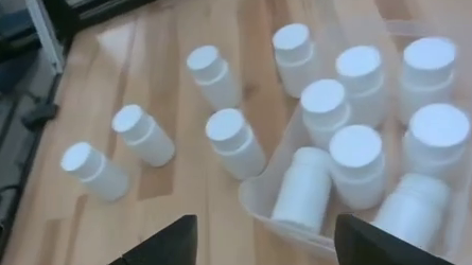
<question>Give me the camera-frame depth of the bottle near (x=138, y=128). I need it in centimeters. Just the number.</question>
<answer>35.2</answer>
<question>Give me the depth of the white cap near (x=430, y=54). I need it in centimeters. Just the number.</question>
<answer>26.0</answer>
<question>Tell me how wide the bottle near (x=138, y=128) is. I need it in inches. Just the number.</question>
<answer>1.5</answer>
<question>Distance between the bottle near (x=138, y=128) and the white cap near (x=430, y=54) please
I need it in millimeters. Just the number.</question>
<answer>268</answer>
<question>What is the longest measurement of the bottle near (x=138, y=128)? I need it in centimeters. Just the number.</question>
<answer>7.7</answer>
